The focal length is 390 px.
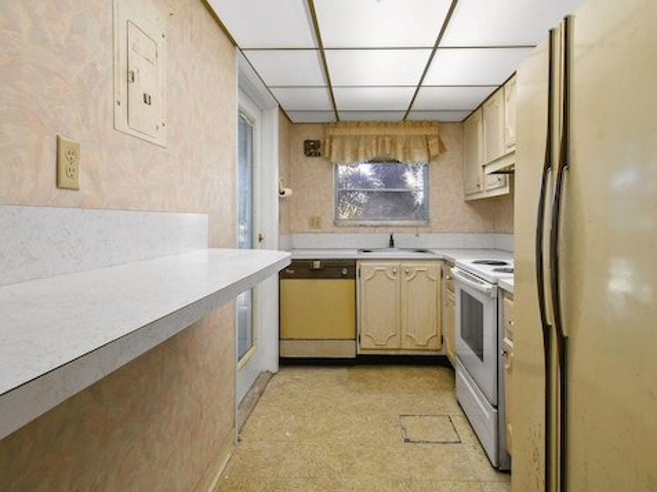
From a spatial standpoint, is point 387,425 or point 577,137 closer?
point 577,137

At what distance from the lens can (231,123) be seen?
7.35 ft

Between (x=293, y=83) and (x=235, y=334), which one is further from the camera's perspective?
(x=293, y=83)

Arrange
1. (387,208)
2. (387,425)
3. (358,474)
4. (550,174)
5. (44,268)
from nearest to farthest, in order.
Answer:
(44,268), (550,174), (358,474), (387,425), (387,208)

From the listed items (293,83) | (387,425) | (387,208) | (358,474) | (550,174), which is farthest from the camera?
(387,208)

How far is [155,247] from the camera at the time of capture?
1.37m

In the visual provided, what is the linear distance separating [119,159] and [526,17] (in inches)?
76.5

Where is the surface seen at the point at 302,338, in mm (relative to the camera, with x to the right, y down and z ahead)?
(-212, 790, 3400)

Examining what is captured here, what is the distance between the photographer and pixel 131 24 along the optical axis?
4.17ft

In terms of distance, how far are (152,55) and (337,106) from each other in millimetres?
2128

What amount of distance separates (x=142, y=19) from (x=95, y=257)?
2.76 feet

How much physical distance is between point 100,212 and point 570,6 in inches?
85.3

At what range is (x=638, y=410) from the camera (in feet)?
2.65

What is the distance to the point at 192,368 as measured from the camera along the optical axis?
5.54ft

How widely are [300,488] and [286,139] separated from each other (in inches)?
115

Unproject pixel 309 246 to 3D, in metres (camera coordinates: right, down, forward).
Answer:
(-0.18, 0.00, 3.99)

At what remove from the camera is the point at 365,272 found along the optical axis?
11.0 feet

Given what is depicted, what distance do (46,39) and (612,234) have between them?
1395 millimetres

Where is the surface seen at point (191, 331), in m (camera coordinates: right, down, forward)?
(-0.57, 0.35, 1.67)

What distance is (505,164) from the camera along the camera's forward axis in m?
2.67

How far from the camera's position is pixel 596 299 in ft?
3.06

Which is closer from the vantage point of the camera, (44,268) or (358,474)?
(44,268)

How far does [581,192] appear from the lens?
98 centimetres
